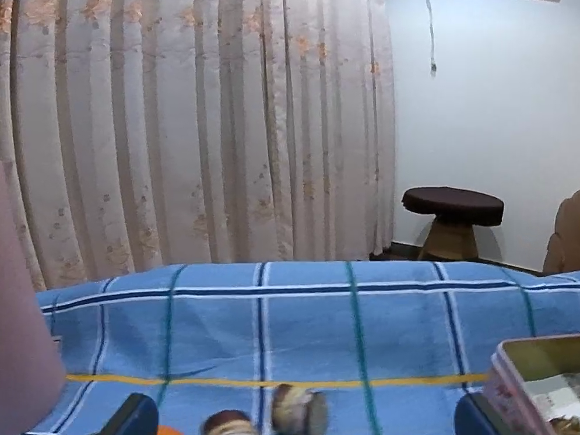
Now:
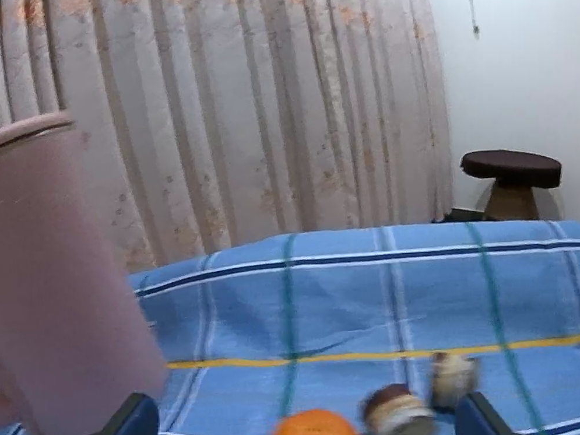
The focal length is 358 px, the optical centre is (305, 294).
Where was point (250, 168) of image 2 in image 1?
[187, 192]
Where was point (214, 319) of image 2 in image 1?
[107, 339]
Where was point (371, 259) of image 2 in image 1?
[246, 293]
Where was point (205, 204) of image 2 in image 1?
[140, 225]
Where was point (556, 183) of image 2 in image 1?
[497, 221]
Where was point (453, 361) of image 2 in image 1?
[296, 393]
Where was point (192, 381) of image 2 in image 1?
[82, 392]
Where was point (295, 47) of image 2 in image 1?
[245, 75]
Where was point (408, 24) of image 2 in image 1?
[366, 58]
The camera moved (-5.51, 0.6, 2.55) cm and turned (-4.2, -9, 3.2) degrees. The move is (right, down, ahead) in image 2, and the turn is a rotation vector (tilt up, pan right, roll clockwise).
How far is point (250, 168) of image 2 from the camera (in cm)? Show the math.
In image 1: (187, 192)
Lens distortion: too large to triangulate
Estimated depth ≈ 106.1 cm
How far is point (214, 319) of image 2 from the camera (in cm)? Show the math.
In image 1: (107, 339)
Lens distortion: too large to triangulate
Estimated depth ≈ 29.3 cm
